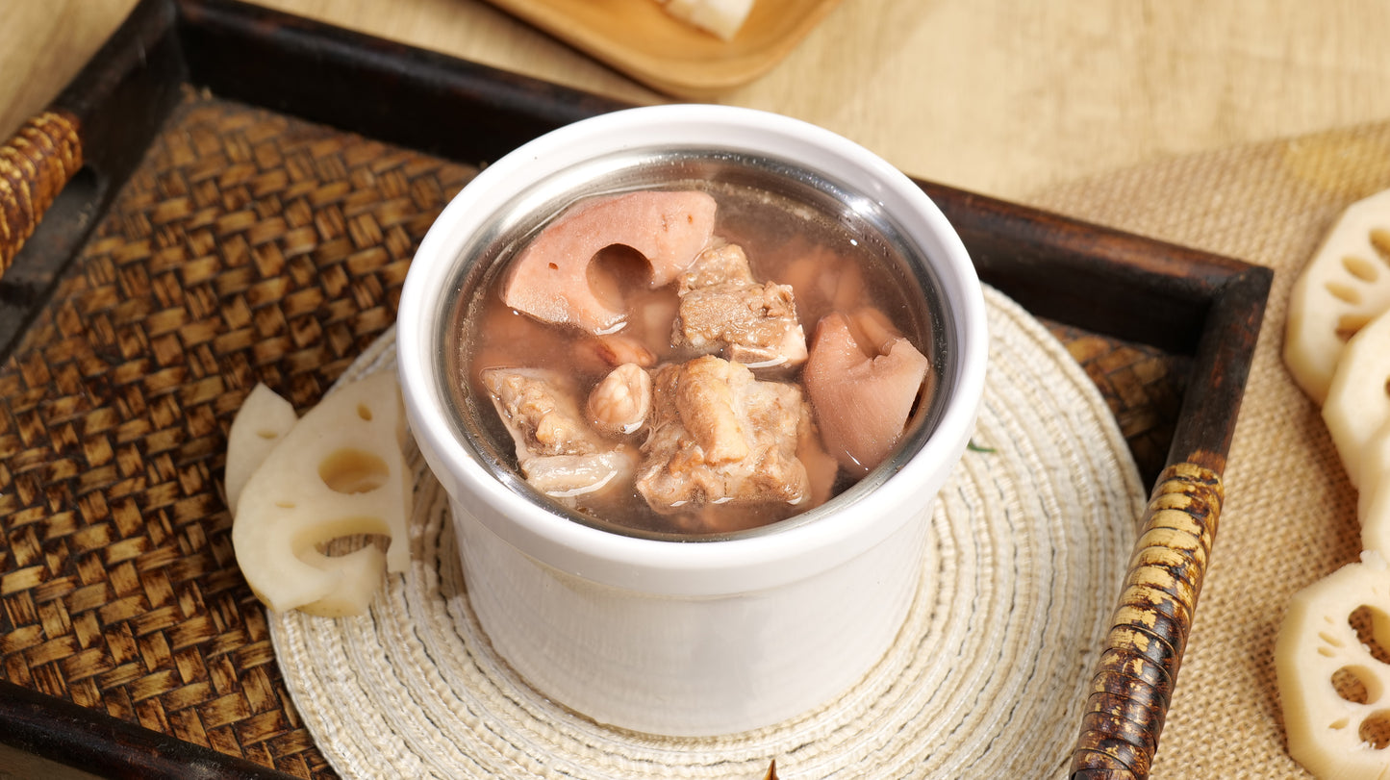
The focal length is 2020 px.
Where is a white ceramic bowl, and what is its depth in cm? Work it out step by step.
Location: (687, 590)
Opposite edges: (653, 112), (709, 735)
Span in the image = √((709 − 653)² + (735 − 112)²) = 626 px
Actual span ≈ 14.2 cm
Depth = focal length × actual span / span in the image = 2020 × 14.2 / 626 = 45.8 cm
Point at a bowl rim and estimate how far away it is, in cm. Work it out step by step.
Location: (688, 555)
Opposite edges: (400, 364), (984, 359)
Span in the image = √((984 − 400)² + (364 − 359)²) = 584 px
Actual span ≈ 12.7 cm
Depth = focal length × actual span / span in the image = 2020 × 12.7 / 584 = 43.9 cm
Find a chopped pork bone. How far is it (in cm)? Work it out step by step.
Location: (721, 439)
Opposite edges: (649, 436), (798, 440)
Span in the image = √((798 − 649)² + (440 − 436)²) = 149 px
Actual span ≈ 3.3 cm
Depth = focal length × actual span / span in the image = 2020 × 3.3 / 149 = 44.7 cm
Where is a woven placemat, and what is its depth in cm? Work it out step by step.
Location: (894, 722)
Opposite edges: (310, 722), (1130, 548)
Span in the image = √((1130 − 310)² + (722 − 548)²) = 838 px
Actual span ≈ 20.6 cm
Depth = focal length × actual span / span in the image = 2020 × 20.6 / 838 = 49.7 cm
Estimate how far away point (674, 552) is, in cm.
41.8
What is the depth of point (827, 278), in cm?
47.8
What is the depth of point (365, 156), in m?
0.610
